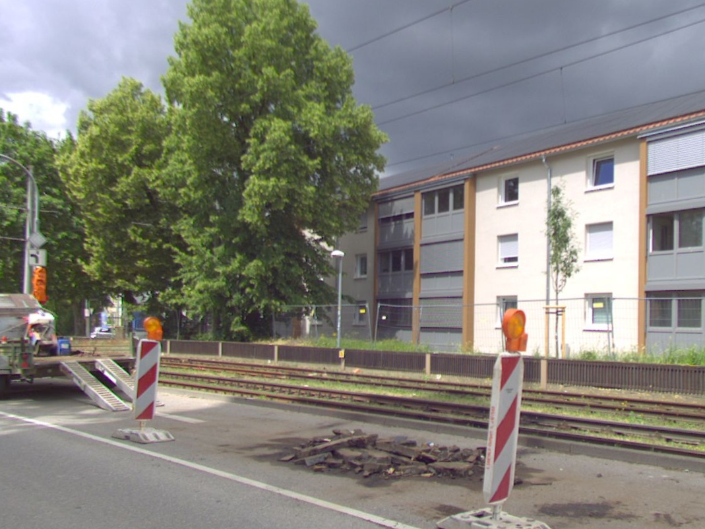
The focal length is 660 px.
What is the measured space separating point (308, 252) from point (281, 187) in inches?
159

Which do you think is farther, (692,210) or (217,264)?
(217,264)

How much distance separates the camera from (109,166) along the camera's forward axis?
118ft

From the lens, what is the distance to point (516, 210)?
27.7 meters

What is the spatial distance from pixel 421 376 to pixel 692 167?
11.3 metres

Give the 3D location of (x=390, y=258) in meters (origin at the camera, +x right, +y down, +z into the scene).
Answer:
(2.01, -0.32, 34.56)

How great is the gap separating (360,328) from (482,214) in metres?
10.8

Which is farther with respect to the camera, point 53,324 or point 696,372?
point 53,324

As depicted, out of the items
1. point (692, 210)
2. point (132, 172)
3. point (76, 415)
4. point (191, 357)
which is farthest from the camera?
point (132, 172)

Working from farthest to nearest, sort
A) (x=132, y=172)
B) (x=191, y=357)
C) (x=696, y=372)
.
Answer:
1. (x=132, y=172)
2. (x=191, y=357)
3. (x=696, y=372)

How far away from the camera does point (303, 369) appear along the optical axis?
891 inches

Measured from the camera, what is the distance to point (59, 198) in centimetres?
4588

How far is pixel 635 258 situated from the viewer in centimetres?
2278

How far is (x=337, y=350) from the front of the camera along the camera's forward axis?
2189 cm

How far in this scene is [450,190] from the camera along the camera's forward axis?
101 feet

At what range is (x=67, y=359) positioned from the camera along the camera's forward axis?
13.6 metres

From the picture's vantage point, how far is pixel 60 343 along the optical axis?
16066 mm

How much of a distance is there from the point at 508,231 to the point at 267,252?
35.8ft

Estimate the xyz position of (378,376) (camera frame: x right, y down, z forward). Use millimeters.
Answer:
(762, 3109, 18594)

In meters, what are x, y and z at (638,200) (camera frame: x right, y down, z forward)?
(10.24, -2.24, 22.89)

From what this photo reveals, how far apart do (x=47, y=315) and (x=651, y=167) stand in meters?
19.0

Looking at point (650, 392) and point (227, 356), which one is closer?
point (650, 392)

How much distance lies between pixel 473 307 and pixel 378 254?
7546mm
